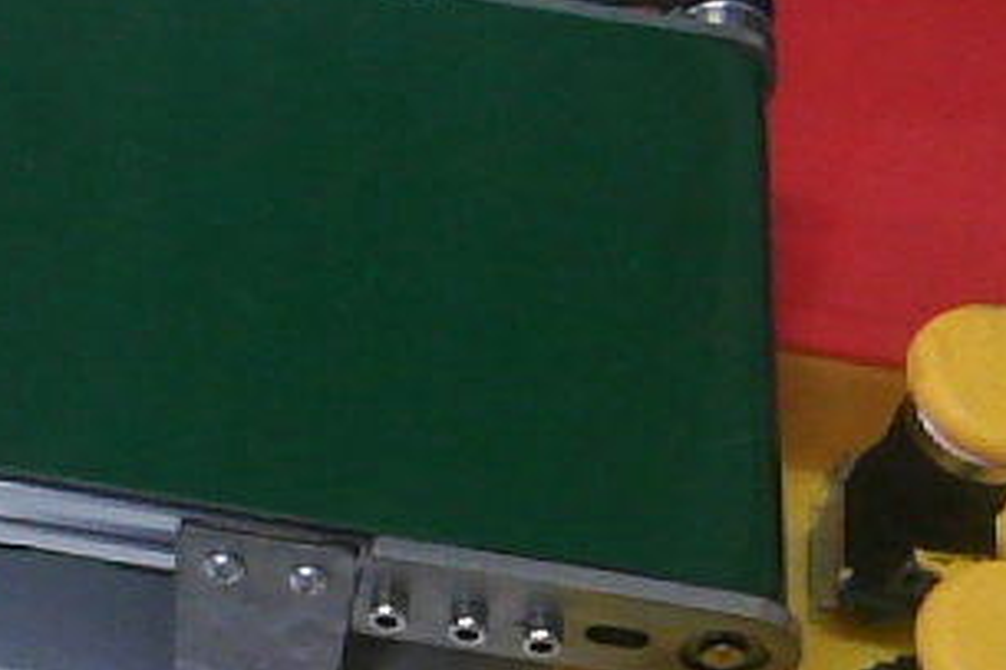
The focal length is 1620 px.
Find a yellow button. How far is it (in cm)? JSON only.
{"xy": [997, 377], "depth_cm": 31.3}
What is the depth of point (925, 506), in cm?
33.2
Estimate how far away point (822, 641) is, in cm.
36.6
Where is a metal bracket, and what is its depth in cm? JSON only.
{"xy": [265, 599], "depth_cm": 30.2}
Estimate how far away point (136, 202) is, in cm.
32.5
